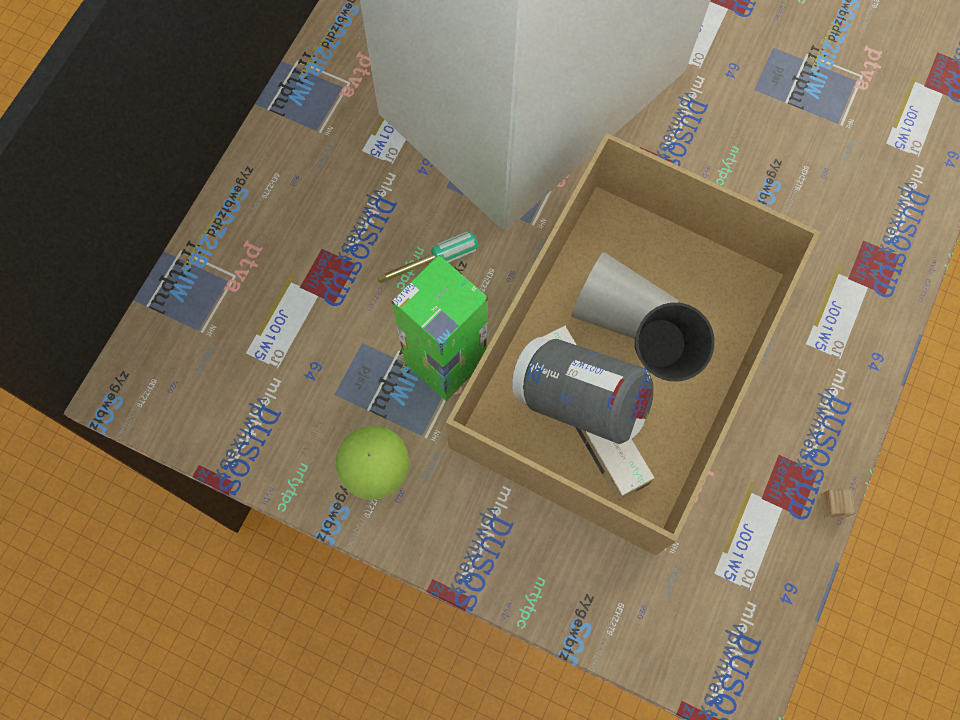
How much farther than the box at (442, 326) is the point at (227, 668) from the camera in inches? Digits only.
39.1

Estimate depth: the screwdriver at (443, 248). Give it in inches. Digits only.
47.5

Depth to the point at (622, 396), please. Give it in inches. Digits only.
39.8

